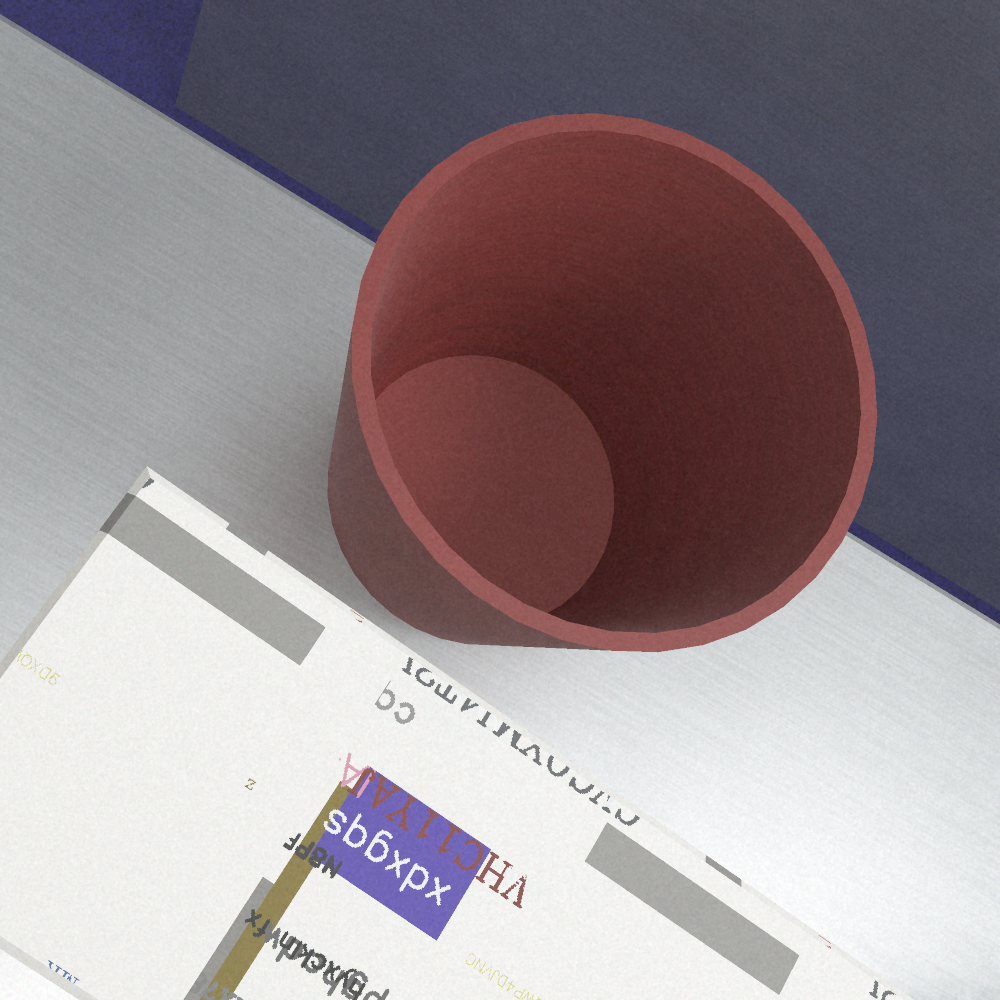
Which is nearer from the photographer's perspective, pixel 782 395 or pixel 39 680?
pixel 39 680

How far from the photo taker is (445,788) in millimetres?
147

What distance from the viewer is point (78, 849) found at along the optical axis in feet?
0.450

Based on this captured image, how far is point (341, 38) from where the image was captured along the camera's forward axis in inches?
34.72

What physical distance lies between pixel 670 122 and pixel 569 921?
2.313ft

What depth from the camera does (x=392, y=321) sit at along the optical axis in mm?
310

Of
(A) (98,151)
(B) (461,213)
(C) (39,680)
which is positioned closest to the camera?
(C) (39,680)

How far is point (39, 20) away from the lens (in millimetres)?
1017

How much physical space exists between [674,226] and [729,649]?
0.099 meters

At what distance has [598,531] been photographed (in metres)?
0.354

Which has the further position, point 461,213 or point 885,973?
point 885,973

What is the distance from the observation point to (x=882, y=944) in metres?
0.357

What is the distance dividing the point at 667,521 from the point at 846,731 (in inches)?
2.68

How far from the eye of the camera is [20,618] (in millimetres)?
321

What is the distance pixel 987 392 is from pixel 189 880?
810 millimetres

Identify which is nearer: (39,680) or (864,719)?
(39,680)

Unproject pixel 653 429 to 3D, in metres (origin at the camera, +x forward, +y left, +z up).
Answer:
(0.342, -0.030, 0.014)

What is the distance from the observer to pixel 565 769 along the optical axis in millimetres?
151

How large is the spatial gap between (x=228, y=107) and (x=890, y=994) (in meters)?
0.909

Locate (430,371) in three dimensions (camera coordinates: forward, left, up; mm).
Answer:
(351, 14, 26)

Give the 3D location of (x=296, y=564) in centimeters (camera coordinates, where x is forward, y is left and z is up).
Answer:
(33.8, 4.0, -1.3)

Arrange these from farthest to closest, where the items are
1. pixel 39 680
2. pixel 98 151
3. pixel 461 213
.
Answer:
1. pixel 98 151
2. pixel 461 213
3. pixel 39 680

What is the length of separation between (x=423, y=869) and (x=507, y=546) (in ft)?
0.669
